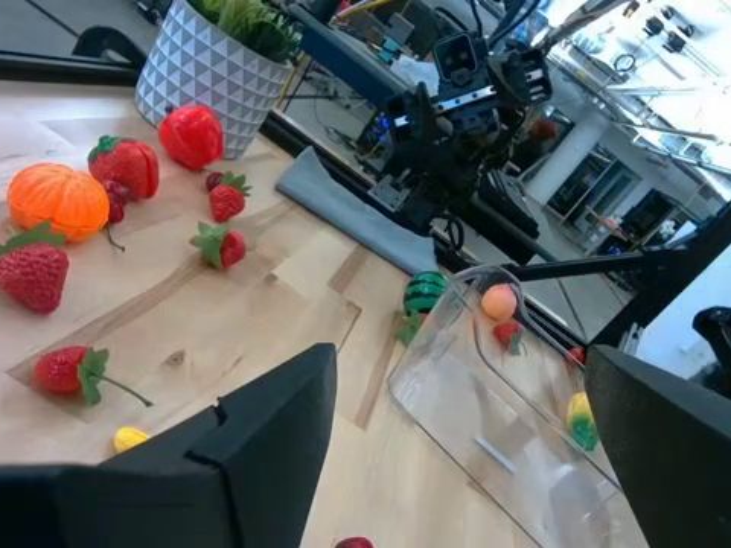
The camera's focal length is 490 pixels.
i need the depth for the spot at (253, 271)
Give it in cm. About 35.1 cm.
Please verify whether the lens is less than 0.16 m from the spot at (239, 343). No
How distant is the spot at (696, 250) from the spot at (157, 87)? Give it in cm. approx 70.8 cm
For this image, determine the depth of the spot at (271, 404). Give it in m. Estimated at 0.077 m.
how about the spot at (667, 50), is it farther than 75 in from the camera Yes
